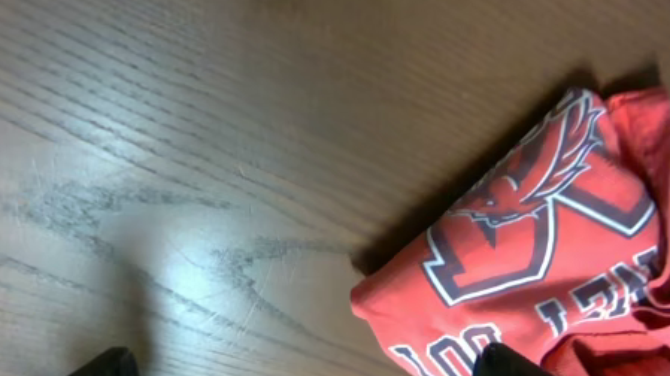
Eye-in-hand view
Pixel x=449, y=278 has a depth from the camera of 24.9 centimeters.
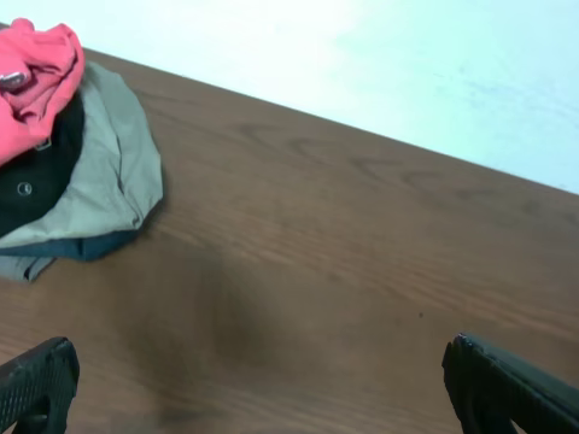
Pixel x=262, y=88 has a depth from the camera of 70.0 centimeters.
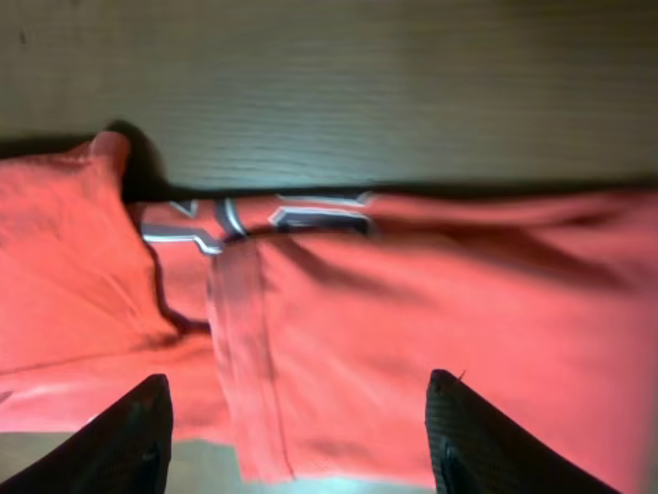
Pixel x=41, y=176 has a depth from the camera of 20.9 centimeters.
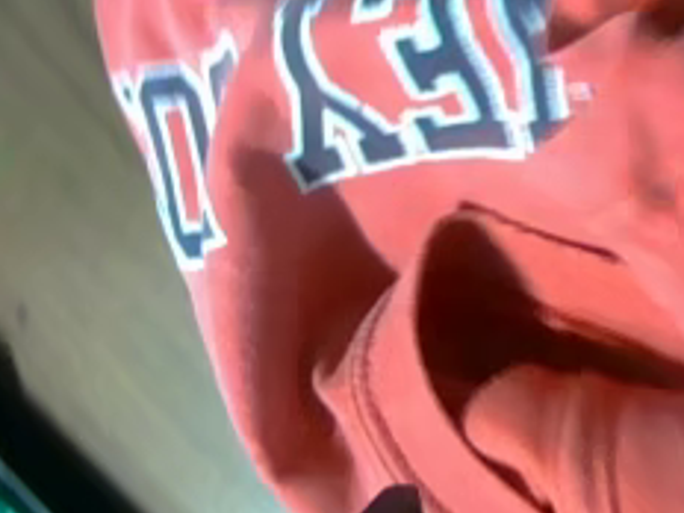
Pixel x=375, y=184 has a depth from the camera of 17.6 centimeters.
